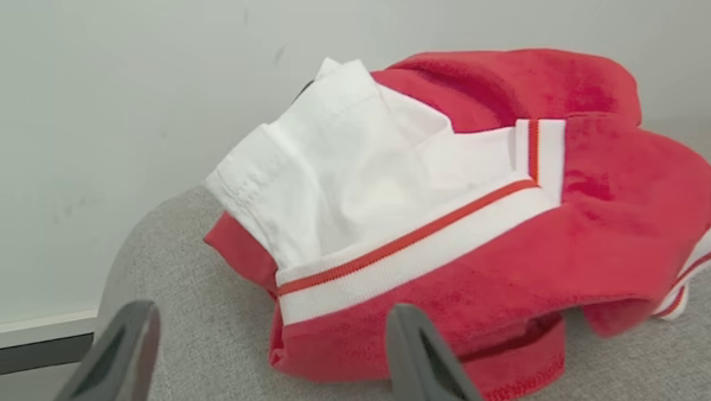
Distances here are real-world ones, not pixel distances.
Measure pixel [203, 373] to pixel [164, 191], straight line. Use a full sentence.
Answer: The direct distance between pixel [203, 373] and pixel [164, 191] works out to 41.4 cm.
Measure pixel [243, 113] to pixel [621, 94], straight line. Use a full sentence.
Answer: The direct distance between pixel [243, 113] and pixel [621, 94] works out to 42.7 cm.
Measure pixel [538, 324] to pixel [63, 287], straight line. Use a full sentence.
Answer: The direct distance between pixel [538, 324] and pixel [63, 287] works out to 57.3 cm.
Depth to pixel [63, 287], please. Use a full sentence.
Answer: From the viewpoint of this photo, pixel [63, 287] is 61.1 cm away.
